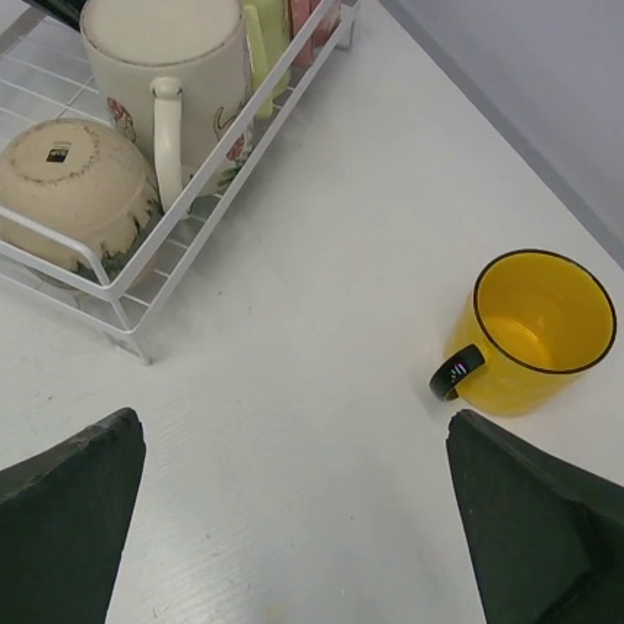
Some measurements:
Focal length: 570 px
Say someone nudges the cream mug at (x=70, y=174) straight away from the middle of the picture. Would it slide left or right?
Left.
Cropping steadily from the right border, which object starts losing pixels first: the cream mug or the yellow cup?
The yellow cup.
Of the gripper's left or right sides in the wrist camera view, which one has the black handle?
Right.
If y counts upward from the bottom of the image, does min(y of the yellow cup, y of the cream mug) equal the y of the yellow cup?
Yes.
